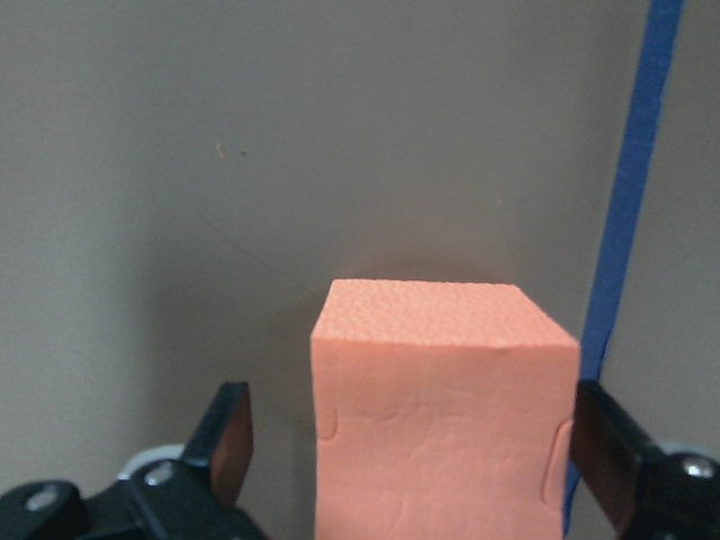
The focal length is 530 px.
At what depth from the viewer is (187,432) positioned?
0.190 m

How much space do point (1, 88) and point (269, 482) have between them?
0.160 meters

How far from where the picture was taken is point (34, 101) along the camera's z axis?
0.550ft

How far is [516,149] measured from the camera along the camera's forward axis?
166 mm

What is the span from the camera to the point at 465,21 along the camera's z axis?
15.9cm

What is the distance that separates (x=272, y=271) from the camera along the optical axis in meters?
0.177

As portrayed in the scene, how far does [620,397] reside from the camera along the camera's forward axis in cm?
18.2

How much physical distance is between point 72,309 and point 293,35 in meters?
0.119

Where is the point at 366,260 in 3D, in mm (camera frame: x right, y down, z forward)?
(-1, -3, 175)

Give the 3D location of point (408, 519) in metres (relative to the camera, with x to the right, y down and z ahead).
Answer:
(0.009, 0.059, 0.123)

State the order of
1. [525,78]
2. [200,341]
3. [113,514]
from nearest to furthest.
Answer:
[113,514]
[525,78]
[200,341]

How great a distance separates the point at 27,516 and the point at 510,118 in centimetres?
15.5

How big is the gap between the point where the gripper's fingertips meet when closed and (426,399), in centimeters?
4.3

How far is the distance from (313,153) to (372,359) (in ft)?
0.260

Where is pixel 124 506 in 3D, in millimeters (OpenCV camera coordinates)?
(-44, 43, 94)

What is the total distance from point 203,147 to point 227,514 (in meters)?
0.120

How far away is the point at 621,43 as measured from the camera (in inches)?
6.24

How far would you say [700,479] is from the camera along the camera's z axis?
0.309 feet

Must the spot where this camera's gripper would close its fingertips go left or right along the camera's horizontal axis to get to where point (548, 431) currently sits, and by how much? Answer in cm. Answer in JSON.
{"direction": "right", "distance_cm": 2.9}

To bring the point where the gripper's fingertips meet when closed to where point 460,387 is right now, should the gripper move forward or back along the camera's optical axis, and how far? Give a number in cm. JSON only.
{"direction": "back", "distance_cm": 4.2}

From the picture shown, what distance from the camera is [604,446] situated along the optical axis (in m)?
0.118

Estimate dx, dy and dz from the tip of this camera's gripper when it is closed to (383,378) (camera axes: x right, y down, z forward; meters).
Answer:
(-0.008, -0.014, -0.042)

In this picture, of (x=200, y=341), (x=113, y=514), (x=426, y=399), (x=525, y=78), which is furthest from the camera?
(x=200, y=341)

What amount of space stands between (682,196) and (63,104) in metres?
0.200

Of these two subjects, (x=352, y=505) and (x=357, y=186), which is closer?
(x=352, y=505)

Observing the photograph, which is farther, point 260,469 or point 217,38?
point 260,469

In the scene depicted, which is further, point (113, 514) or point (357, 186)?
point (357, 186)
